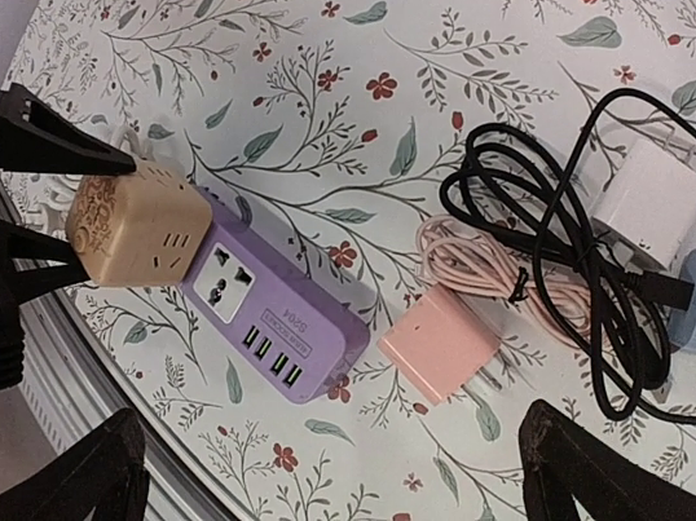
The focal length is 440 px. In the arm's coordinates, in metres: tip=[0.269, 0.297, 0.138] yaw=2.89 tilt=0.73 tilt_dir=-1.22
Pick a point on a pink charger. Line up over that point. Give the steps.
Pink charger: pixel (441, 345)
Spot straight below the gripper: (437, 357)
Offset right in the image ≈ 0.002 m
Offset up in the image ≈ 0.006 m
Image right, in the arm's axes = (cos(yaw), sin(yaw)) = (cos(2.89), sin(2.89)) = (-0.969, 0.249)
Image up, in the arm's axes = (-sin(yaw), cos(yaw)) = (-0.249, -0.969)
Move = offset right × image right + offset up × image up = 0.002 × (-0.969, 0.249) + 0.006 × (-0.249, -0.969) = (-0.003, -0.005) m
Goal = tip + move = (0.269, 0.297) + (-0.003, -0.005) = (0.266, 0.292) m
Distance to move = √((-0.003)² + (-0.005)²) = 0.006 m
Lined up to begin with (within 0.02 m)? 0.006 < 0.02, so yes
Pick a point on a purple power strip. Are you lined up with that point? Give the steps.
Purple power strip: pixel (280, 319)
Spot straight below the gripper: (437, 357)
Offset right in the image ≈ -0.078 m
Offset up in the image ≈ 0.016 m
Image right, in the arm's axes = (cos(yaw), sin(yaw)) = (cos(2.89), sin(2.89)) = (-0.969, 0.249)
Image up, in the arm's axes = (-sin(yaw), cos(yaw)) = (-0.249, -0.969)
Move = offset right × image right + offset up × image up = -0.078 × (-0.969, 0.249) + 0.016 × (-0.249, -0.969) = (0.072, -0.035) m
Goal = tip + move = (0.269, 0.297) + (0.072, -0.035) = (0.341, 0.262) m
Distance to move = √(0.072² + (-0.035)²) = 0.080 m
Lined up (within 0.02 m)? 0.080 ≥ 0.02, so no
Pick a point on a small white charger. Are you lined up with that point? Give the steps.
Small white charger: pixel (651, 203)
Spot straight below the gripper: (437, 357)
Offset right in the image ≈ 0.097 m
Offset up in the image ≈ 0.060 m
Image right, in the arm's axes = (cos(yaw), sin(yaw)) = (cos(2.89), sin(2.89)) = (-0.969, 0.249)
Image up, in the arm's axes = (-sin(yaw), cos(yaw)) = (-0.249, -0.969)
Move = offset right × image right + offset up × image up = 0.097 × (-0.969, 0.249) + 0.060 × (-0.249, -0.969) = (-0.109, -0.034) m
Goal = tip + move = (0.269, 0.297) + (-0.109, -0.034) = (0.160, 0.263) m
Distance to move = √((-0.109)² + (-0.034)²) = 0.114 m
Lined up (within 0.02 m)? 0.114 ≥ 0.02, so no
